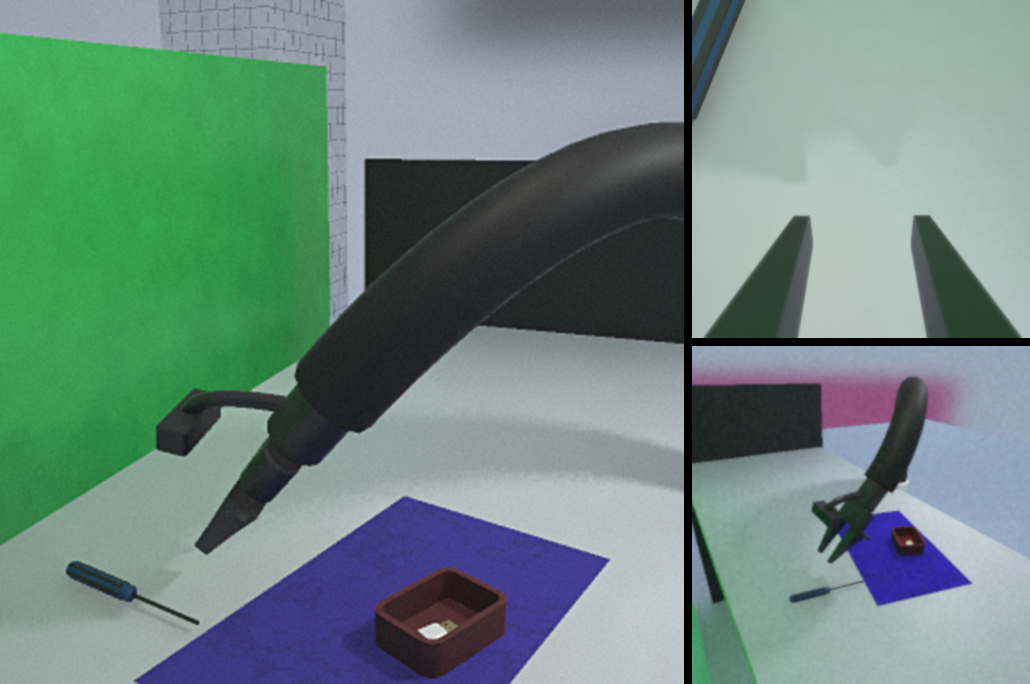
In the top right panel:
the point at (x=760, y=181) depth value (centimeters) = 12.3
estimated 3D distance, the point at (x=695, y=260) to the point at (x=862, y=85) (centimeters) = 10.0
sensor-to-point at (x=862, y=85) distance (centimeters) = 13.6
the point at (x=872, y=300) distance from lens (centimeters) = 12.2
